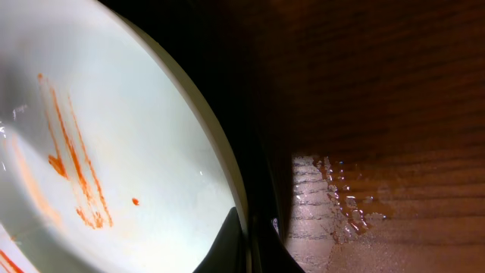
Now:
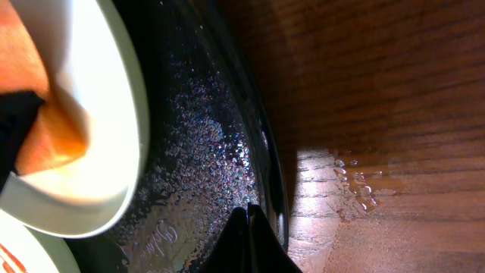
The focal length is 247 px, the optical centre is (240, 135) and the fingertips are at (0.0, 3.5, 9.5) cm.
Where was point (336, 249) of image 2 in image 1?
[330, 270]
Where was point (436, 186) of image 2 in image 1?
[423, 212]
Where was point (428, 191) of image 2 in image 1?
[416, 216]
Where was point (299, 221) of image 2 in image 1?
[295, 242]
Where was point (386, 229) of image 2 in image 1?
[378, 251]
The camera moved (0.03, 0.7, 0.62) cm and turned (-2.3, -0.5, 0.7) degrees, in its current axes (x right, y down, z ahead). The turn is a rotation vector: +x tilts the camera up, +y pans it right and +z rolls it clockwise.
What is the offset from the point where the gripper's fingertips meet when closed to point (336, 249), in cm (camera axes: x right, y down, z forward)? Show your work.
Same point in image 1: (330, 270)
Lens distortion: small
Without the rotation = (330, 270) rotated by (2.3, 0.5, -0.7) degrees = (332, 257)
Disparity in y = 257 − 249 = 8 px, too small to triangulate
Depth by eye ≈ 12.4 cm
Right of the camera = (x − centre x) × depth ÷ focal length = (336 − 240) × 12.4 ÷ 247 = 4.8 cm
Down from the camera = (y − centre y) × depth ÷ focal length = (249 − 135) × 12.4 ÷ 247 = 5.7 cm
From the fingertips = (right, down, depth) − fingertips = (4.8, 5.7, 12.4) − (0.0, 3.5, 9.5) = (4.8, 2.2, 2.9) cm
If I closed now, would that point be between the fingertips? no
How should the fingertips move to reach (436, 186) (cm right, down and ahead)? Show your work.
Same point in image 1: (423, 212)
Lens distortion: small
Without the rotation = (423, 212) rotated by (2.3, 0.5, -0.7) degrees = (425, 199)
Disparity in y = 199 − 186 = 13 px
Pixels from centre = 199 − 135 = 64 px
Depth = (focal length × move down − pixels from centre × move ahead) ÷ disparity = (247 × 0.7 − 64 × 0.62) ÷ 13 = (172.9 − 39.68) ÷ 13 = 133.22 ÷ 13 = 10.2 cm
Right of the camera = (x − centre x) × depth ÷ focal length = (436 − 240) × 10.2 ÷ 247 = 8.1 cm
Down from the camera = (y − centre y) × depth ÷ focal length = (186 − 135) × 10.2 ÷ 247 = 2.1 cm
From the fingertips = (right, down, depth) − fingertips = (8.1, 2.1, 10.2) − (0.0, 3.5, 9.5) = (8.1, -1.4, 0.7) cm
If I closed now, would that point be between the fingertips? no
